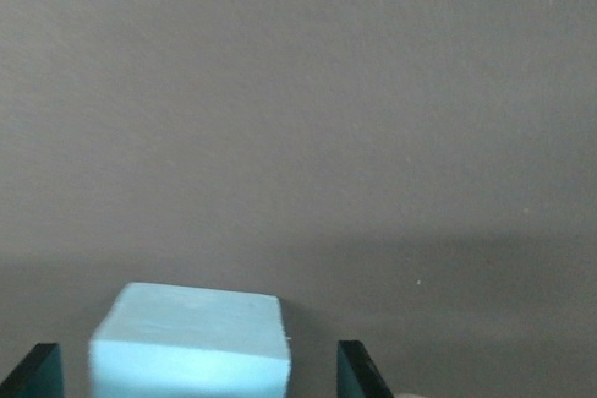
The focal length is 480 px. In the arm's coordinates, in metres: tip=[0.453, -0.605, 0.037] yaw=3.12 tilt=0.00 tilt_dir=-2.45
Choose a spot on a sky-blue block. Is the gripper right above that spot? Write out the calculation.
Sky-blue block: pixel (189, 386)
Spot straight below the gripper: (201, 373)
Error right in the picture ~ -0.003 m
Error up in the picture ~ 0.004 m
Picture right, in the arm's axes = (cos(yaw), sin(yaw)) = (cos(3.12), sin(3.12)) = (-1.000, 0.022)
Picture up, in the arm's axes = (-sin(yaw), cos(yaw)) = (-0.022, -1.000)
Move = error right * picture right + error up * picture up = -0.003 * (-1.000, 0.022) + 0.004 * (-0.022, -1.000) = (0.003, -0.004) m
Target = tip + move = (0.453, -0.605) + (0.003, -0.004) = (0.456, -0.609) m
Length of the move = sqrt(0.003**2 + (-0.004)**2) = 0.005 m
Lined up (within 0.02 m)? 0.005 < 0.02, so yes
